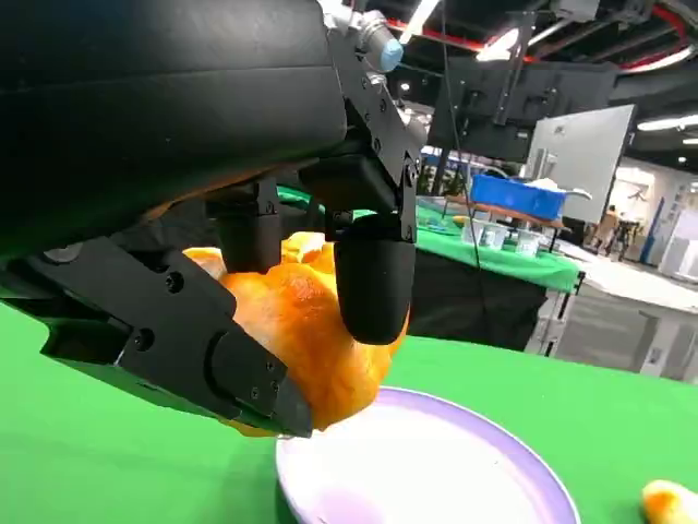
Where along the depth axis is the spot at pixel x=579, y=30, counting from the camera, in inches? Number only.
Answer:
213.5
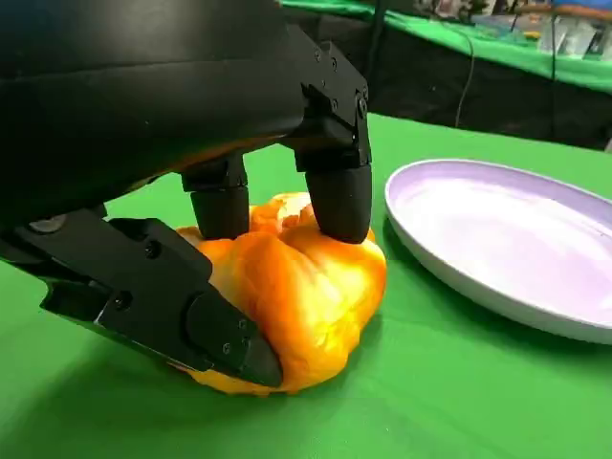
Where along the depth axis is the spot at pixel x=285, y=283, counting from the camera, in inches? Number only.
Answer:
4.8
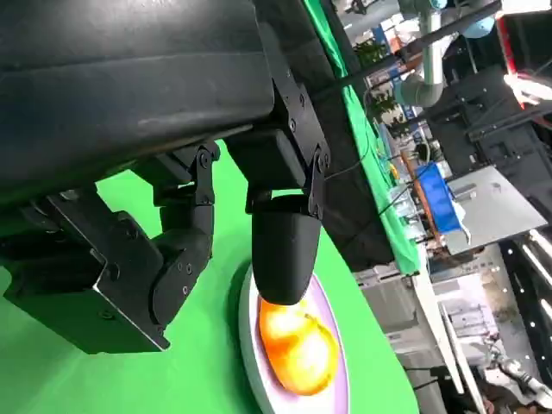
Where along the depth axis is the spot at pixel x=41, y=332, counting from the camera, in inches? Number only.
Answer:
5.9
